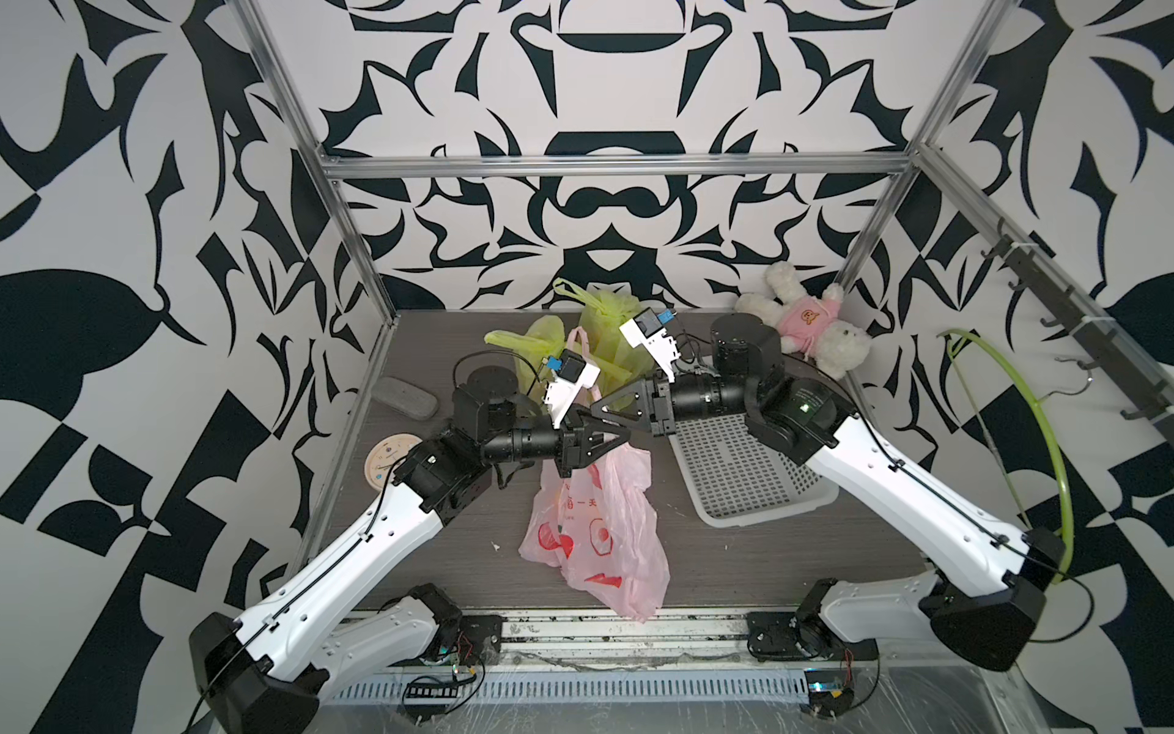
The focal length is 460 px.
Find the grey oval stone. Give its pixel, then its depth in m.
(417, 404), 1.008 m
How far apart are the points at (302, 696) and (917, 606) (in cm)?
60.7
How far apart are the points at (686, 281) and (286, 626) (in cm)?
105.3
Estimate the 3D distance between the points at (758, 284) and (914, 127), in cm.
43.9
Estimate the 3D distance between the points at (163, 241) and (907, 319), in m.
1.286
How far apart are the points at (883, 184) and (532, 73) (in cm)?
76.1
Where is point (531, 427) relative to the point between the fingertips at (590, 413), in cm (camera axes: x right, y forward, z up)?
-7.2, -1.7, -1.5
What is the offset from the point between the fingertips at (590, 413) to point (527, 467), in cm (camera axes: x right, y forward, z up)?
-8.2, 3.2, -7.5
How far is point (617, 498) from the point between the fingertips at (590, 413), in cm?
13.4
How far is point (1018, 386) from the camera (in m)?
0.674
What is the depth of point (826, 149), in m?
0.948
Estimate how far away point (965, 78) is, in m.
0.812
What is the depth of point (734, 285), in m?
1.223
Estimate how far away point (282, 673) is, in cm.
38.7
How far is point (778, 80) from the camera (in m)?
0.845
